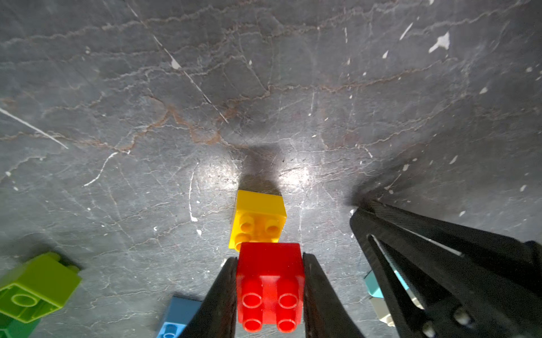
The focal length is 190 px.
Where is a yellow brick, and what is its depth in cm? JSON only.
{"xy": [258, 217], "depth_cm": 11.5}
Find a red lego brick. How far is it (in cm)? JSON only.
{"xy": [270, 286], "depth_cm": 8.2}
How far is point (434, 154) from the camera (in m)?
0.133
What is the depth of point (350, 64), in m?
0.100
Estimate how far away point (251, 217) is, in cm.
11.5
